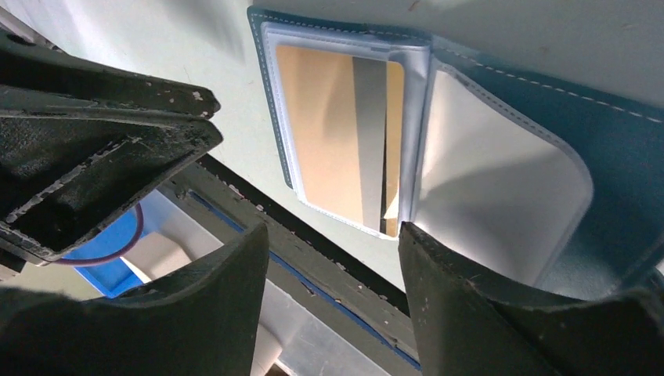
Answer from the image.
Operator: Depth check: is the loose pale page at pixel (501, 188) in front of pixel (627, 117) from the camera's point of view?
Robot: no
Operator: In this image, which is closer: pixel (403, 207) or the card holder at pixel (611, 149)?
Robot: card holder at pixel (611, 149)
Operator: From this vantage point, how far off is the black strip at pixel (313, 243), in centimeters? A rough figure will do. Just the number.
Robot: 25
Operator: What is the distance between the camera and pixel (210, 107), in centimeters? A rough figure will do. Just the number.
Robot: 16
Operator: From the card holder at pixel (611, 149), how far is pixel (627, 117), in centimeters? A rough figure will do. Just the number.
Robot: 1
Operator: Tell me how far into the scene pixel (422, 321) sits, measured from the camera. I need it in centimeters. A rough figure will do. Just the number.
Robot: 11
